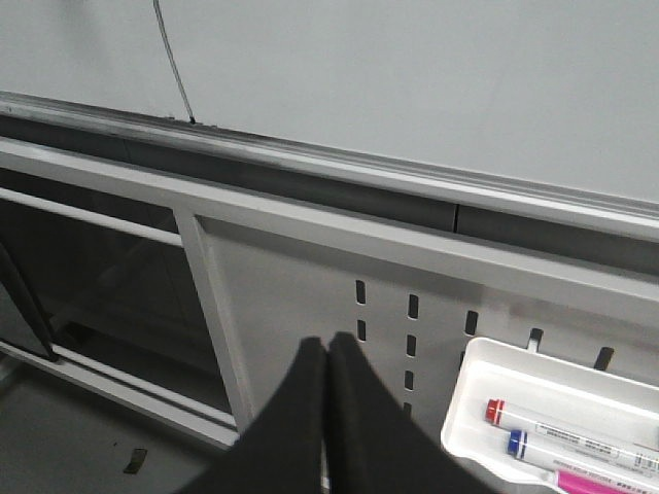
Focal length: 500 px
sensor-to-spot at pixel 186,452 distance: 1017 mm.
sensor-to-spot at pixel 235,65 distance: 287 mm.
sensor-to-spot at pixel 542,369 distance: 324 mm.
sensor-to-spot at pixel 605,430 distance: 299 mm.
sensor-to-spot at pixel 152,424 distance: 1057 mm.
